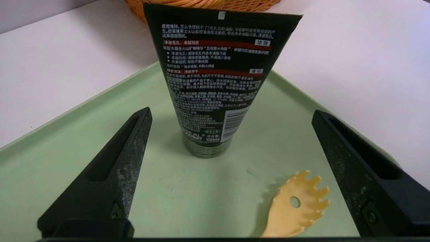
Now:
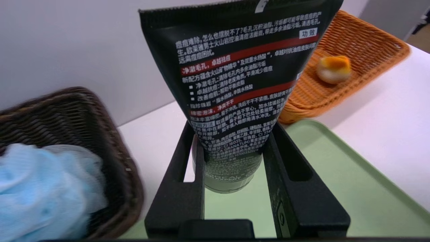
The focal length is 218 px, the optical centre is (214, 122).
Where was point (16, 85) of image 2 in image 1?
out of view
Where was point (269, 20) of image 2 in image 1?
on the gripper
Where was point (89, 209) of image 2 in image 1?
out of view
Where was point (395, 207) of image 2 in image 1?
[312, 132]
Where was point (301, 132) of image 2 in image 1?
hidden
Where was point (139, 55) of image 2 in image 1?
out of view
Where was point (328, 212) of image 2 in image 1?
on the gripper
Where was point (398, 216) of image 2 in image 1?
[314, 142]
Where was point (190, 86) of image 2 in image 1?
on the gripper
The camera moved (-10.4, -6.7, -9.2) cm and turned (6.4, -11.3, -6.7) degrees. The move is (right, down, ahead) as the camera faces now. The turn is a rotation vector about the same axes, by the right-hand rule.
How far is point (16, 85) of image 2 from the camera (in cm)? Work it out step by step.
In image 1: out of view, so can't triangulate
Depth by eye: about 24.4 cm
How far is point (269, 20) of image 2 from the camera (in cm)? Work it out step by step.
In image 1: it moves with the camera, so can't triangulate
Depth by eye: about 4.6 cm
